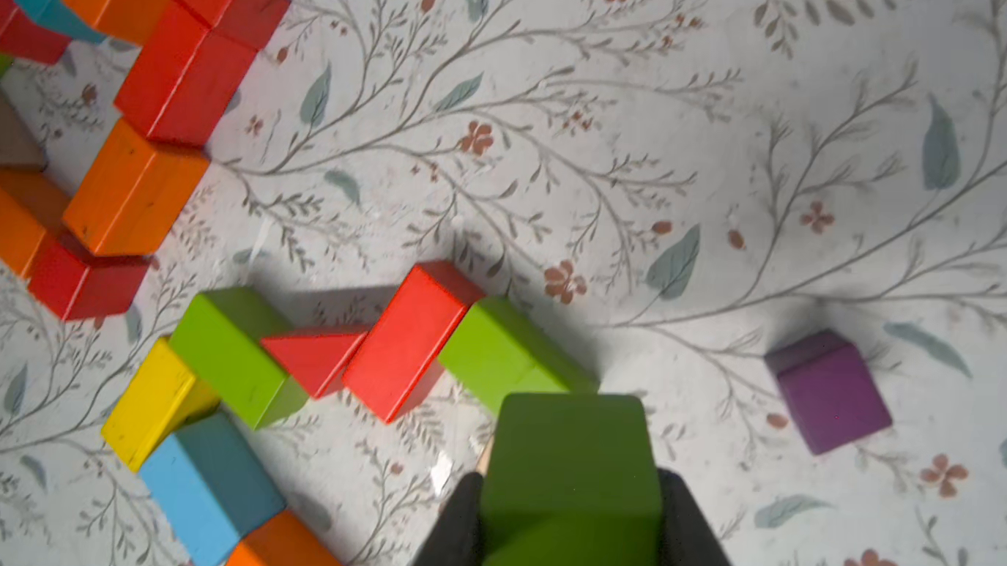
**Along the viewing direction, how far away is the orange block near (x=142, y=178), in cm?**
About 24.2 cm from the camera.

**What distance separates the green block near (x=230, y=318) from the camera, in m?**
0.229 m from the camera.

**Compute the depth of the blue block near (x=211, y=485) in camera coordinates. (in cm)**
About 22.8 cm from the camera.

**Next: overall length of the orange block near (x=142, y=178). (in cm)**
I'd say 6.2 cm.

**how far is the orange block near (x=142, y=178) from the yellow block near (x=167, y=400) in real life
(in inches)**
Just about 4.0 in.

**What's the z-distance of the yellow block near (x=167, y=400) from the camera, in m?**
That's 0.233 m.

